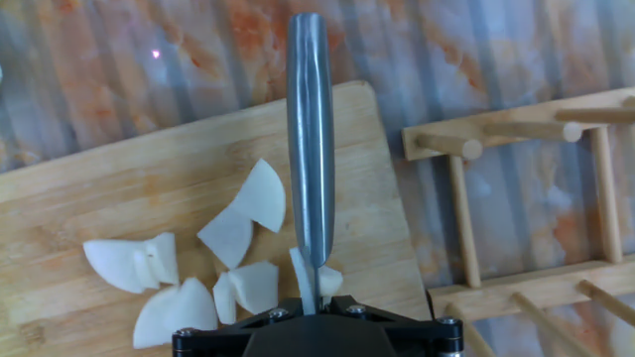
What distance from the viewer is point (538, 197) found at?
30.2cm

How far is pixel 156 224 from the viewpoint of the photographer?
0.944 feet

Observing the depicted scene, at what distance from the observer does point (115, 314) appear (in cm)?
29.3

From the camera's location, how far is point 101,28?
0.291 meters

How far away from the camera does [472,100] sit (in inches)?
11.61

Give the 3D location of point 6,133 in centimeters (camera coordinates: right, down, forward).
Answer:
(-21.0, -3.4, 29.9)

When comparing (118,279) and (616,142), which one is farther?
(616,142)

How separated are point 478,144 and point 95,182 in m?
0.231

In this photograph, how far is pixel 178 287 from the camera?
0.284m

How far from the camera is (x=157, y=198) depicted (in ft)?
0.939

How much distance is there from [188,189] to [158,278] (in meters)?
0.057

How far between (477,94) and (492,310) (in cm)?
14.2

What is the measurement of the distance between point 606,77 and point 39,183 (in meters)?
0.372

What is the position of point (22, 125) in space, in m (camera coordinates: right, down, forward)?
(-0.199, -0.039, 0.298)

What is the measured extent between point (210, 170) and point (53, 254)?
11.6 centimetres

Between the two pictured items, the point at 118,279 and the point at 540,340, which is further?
the point at 540,340

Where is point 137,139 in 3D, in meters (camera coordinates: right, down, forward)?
(-0.116, -0.029, 0.283)

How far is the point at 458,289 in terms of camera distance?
0.298 metres

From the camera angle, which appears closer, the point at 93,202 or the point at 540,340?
the point at 93,202

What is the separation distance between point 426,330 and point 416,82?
0.663 feet

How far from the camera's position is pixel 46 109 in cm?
29.7
